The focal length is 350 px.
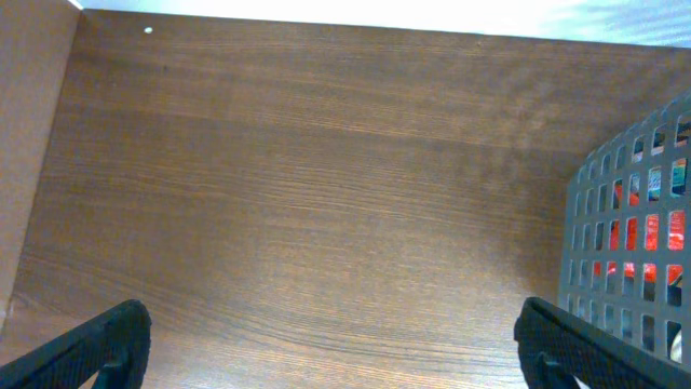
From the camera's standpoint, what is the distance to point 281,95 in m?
0.464

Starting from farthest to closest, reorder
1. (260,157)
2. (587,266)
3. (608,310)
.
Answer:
1. (260,157)
2. (587,266)
3. (608,310)

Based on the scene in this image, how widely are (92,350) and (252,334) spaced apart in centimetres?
38.4

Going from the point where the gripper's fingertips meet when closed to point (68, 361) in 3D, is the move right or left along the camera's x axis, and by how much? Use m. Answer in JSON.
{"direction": "left", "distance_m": 0.050}

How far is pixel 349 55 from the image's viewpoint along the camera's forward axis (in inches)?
18.33

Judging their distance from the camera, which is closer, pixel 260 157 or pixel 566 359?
pixel 566 359

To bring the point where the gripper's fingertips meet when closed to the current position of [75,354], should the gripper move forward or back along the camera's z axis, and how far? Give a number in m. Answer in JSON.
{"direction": "back", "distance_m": 0.031}

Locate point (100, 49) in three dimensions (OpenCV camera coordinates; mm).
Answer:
(-352, -209, 497)

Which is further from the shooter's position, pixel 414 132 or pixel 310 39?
pixel 310 39

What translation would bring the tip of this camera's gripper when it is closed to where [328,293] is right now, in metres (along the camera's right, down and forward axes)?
(-0.021, 0.084, 0.326)

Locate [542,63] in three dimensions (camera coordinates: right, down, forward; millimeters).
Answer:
(250, -168, 444)

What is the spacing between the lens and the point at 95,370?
0.227ft

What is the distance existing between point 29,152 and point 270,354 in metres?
0.414

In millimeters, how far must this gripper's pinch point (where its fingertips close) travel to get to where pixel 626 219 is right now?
296

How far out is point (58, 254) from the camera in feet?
1.494

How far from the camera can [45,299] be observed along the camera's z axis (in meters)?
0.447

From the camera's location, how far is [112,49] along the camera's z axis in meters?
0.495

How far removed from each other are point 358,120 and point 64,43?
43.4 cm

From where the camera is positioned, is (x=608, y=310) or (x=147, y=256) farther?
(x=147, y=256)

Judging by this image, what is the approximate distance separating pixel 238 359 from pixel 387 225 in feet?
0.788

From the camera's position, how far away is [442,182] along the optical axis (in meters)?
0.431

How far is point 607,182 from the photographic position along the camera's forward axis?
327mm

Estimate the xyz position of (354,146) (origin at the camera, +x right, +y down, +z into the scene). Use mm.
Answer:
(10, -62, 446)

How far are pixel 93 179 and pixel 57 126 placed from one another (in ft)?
0.322

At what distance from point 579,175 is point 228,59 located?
1.519 feet

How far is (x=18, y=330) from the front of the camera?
44.4 centimetres

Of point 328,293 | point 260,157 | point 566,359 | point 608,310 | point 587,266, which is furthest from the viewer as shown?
point 260,157
